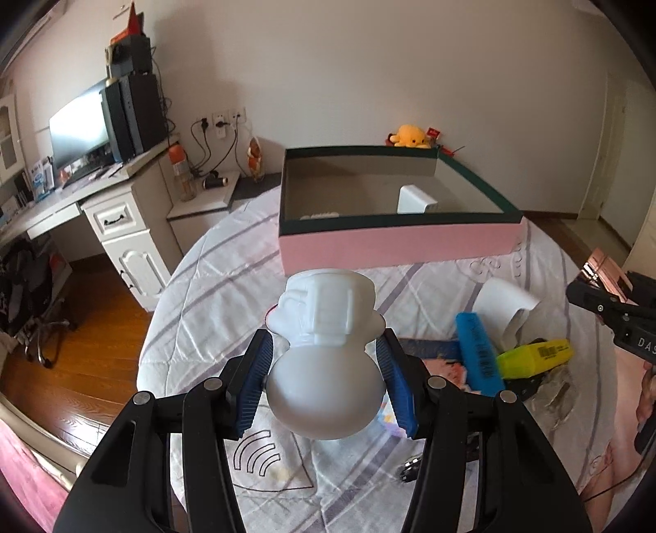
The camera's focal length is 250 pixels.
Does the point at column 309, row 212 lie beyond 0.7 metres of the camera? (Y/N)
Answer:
N.
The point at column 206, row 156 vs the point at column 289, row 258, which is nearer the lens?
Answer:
point at column 289, row 258
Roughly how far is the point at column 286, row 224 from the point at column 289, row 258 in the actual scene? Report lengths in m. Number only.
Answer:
0.03
